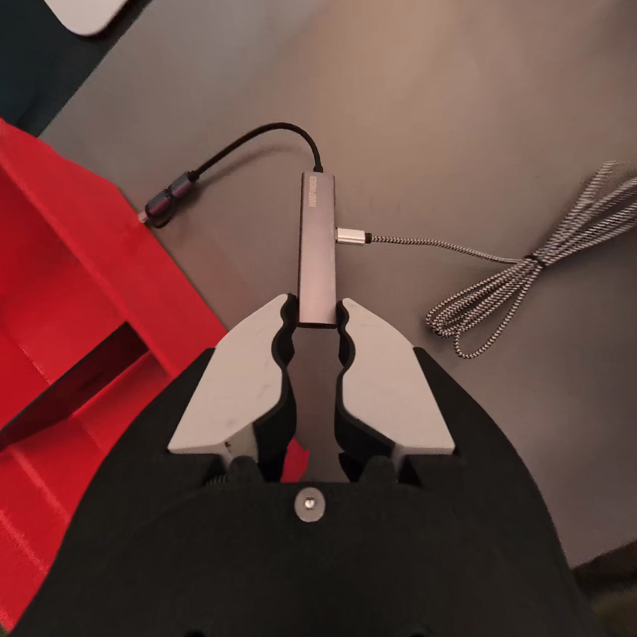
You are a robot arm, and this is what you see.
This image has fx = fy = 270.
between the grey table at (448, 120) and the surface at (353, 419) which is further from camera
The farther one is the grey table at (448, 120).

